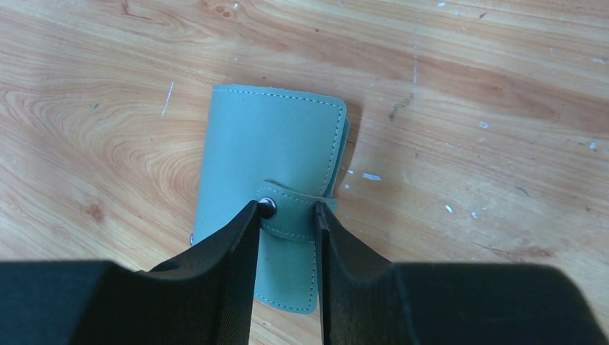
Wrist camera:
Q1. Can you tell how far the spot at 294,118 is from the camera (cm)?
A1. Estimated at 14.0 centimeters.

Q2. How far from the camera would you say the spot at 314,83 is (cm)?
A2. Looks like 15.8 centimeters.

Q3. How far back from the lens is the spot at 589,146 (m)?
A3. Somewhere near 0.123 meters.

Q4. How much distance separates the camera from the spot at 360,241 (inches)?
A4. It's roughly 3.8 inches from the lens.

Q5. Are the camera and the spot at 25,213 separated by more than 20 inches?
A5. Nope.

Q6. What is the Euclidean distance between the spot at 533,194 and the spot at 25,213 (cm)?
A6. Looks like 34.5 centimeters.

